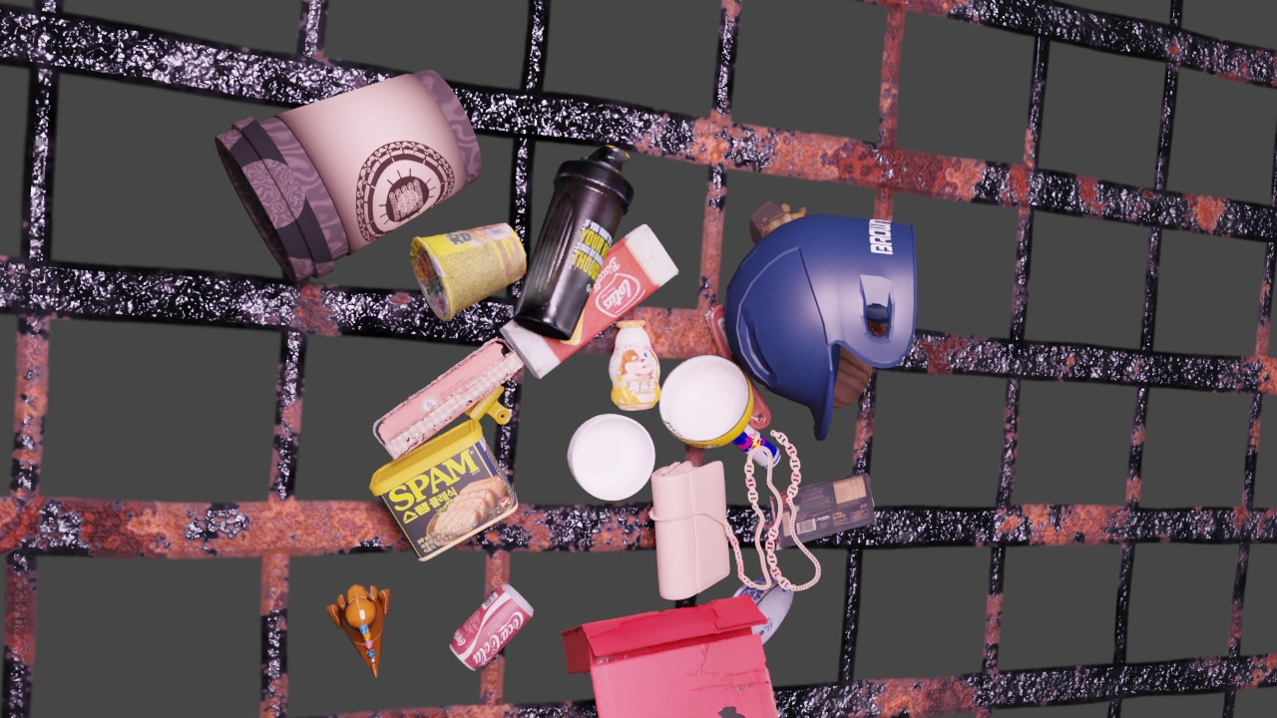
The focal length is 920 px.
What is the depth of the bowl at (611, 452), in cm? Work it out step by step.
Edges: (567, 457), (655, 457)
Actual size: about 10.9 cm
Apparent size = 655 - 567 = 88 px
Distance from the camera = focal length * actual size / apparent size = 920 * 10.9 / 88 = 114.0 cm
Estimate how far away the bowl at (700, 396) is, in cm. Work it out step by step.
Edges: (658, 402), (753, 402)
Actual size: about 11.8 cm
Apparent size = 753 - 658 = 95 px
Distance from the camera = focal length * actual size / apparent size = 920 * 11.8 / 95 = 114.3 cm
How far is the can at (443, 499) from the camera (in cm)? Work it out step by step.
Edges: (369, 489), (482, 428)
Actual size: about 14.6 cm
Apparent size = sqrt((482 - 369)^2 + (489 - 428)^2) = 128 px
Distance from the camera = focal length * actual size / apparent size = 920 * 14.6 / 128 = 104.9 cm
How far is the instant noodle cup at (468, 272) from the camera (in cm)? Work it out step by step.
Edges: (420, 288), (516, 233)
Actual size: about 12.6 cm
Apparent size = sqrt((516 - 420)^2 + (288 - 233)^2) = 111 px
Distance from the camera = focal length * actual size / apparent size = 920 * 12.6 / 111 = 104.4 cm
